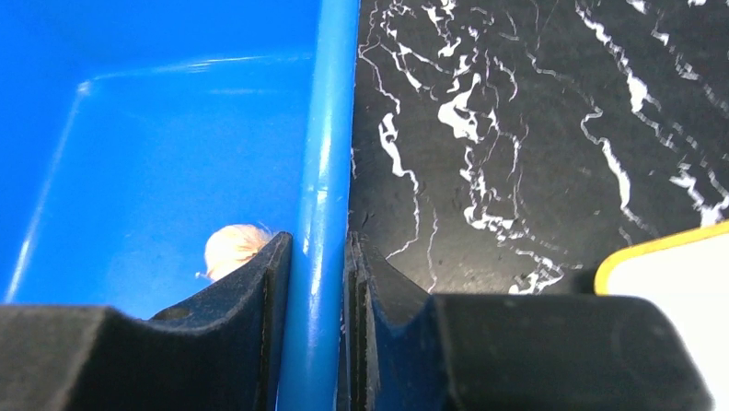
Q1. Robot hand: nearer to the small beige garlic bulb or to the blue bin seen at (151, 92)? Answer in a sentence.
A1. The jaws are nearer to one of the small beige garlic bulb and the blue bin, namely the small beige garlic bulb.

